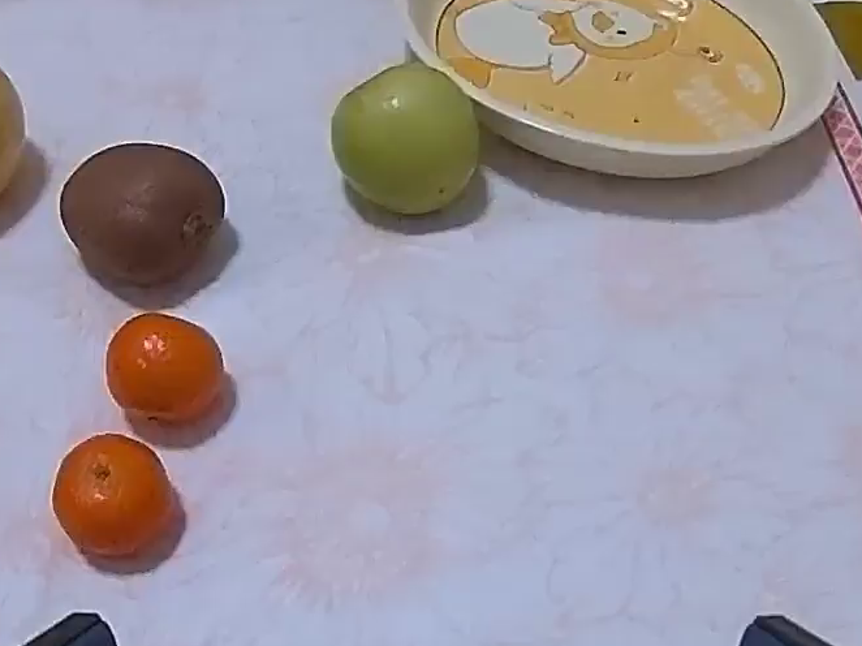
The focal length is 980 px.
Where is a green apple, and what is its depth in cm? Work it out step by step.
Position in the image: (405, 134)
Edges: (369, 78), (448, 209)
Size in the image = sqrt((448 - 369)^2 + (209 - 78)^2) = 153 px
Real size ≈ 5.6 cm
Distance from the camera = focal length * real size / size in the image = 980 * 5.6 / 153 = 35.9 cm
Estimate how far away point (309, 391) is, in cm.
32.2
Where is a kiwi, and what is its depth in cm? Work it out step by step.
Position in the image: (142, 212)
Edges: (76, 251), (215, 177)
Size in the image = sqrt((215 - 76)^2 + (251 - 177)^2) = 157 px
Real size ≈ 5.6 cm
Distance from the camera = focal length * real size / size in the image = 980 * 5.6 / 157 = 35.0 cm
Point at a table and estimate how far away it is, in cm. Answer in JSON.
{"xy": [539, 505], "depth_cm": 30.0}
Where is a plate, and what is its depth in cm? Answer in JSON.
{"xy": [793, 115], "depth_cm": 36.8}
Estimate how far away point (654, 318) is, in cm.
34.5
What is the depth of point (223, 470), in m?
0.303
